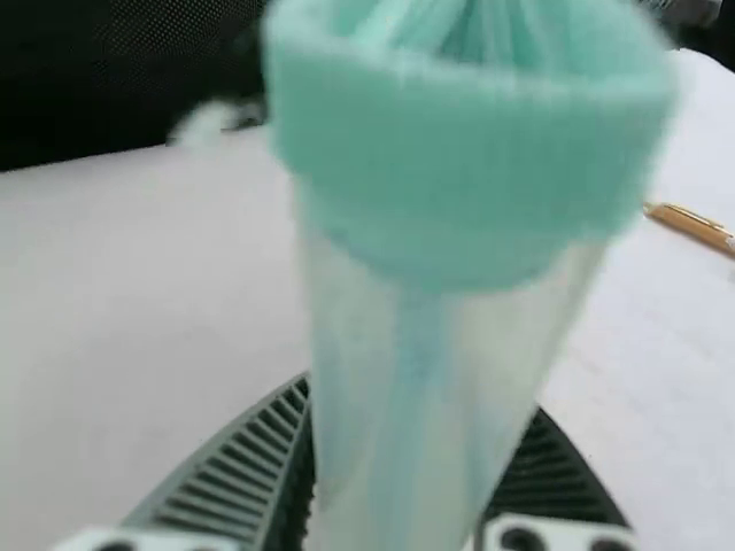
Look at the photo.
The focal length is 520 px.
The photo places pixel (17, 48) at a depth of 0.367 m.
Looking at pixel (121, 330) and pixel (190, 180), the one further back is pixel (190, 180).
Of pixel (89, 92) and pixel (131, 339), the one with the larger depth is pixel (89, 92).
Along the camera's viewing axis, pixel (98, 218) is 0.385 m out.
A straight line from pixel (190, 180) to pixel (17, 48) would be 0.145 m long.
